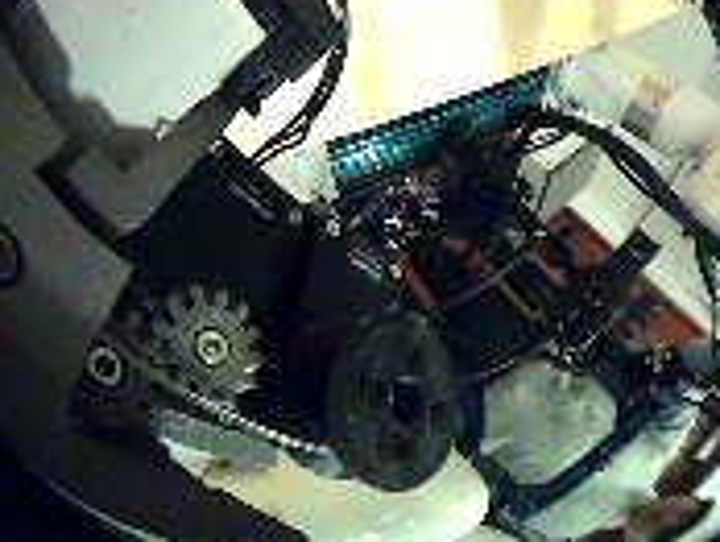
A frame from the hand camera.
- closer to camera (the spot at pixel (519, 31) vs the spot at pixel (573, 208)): spot at pixel (519, 31)
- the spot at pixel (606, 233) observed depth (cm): 136.1
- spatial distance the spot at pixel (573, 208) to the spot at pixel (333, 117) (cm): 165.4
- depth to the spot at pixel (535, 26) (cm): 19.8
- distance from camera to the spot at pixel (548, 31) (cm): 20.7
